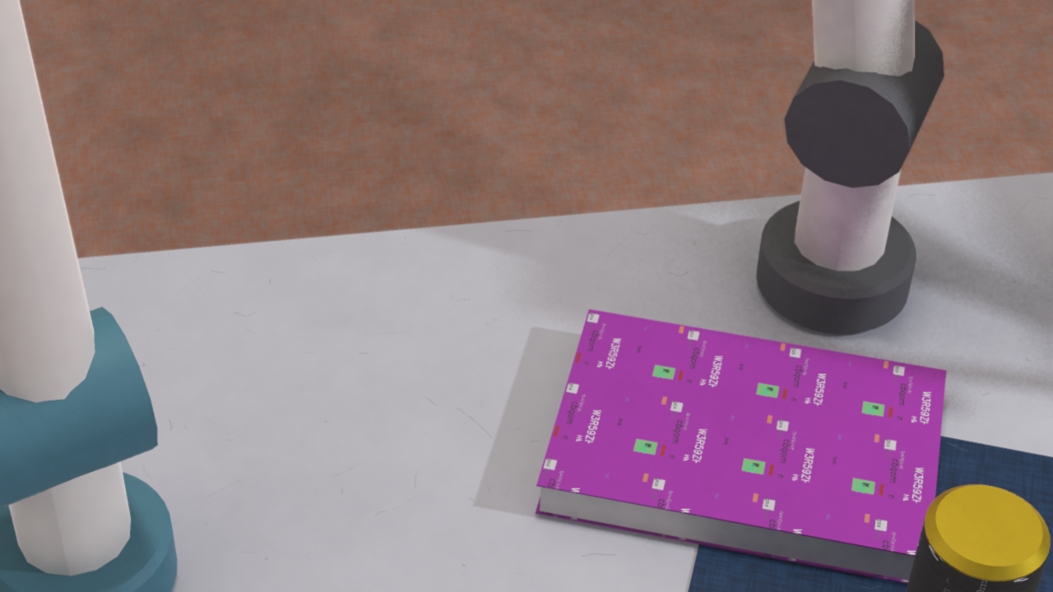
<question>i need the depth for the book at <746, 445>
A) 22.5 centimeters B) 98.8 centimeters C) 47.2 centimeters</question>
<answer>B)</answer>
<question>how long is the book at <746, 445> actually, not in the image
A) 19.8 centimeters B) 35.5 centimeters C) 11.1 centimeters D) 6.2 centimeters</question>
<answer>A)</answer>
